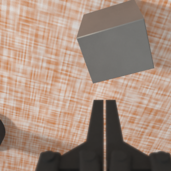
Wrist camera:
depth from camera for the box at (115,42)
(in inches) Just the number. 8.8
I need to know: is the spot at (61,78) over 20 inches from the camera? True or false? False
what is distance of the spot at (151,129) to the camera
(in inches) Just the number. 15.2
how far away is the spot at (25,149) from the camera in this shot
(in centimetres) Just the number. 42.9
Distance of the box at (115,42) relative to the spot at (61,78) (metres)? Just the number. 0.144
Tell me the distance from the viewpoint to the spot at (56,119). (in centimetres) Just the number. 38.8
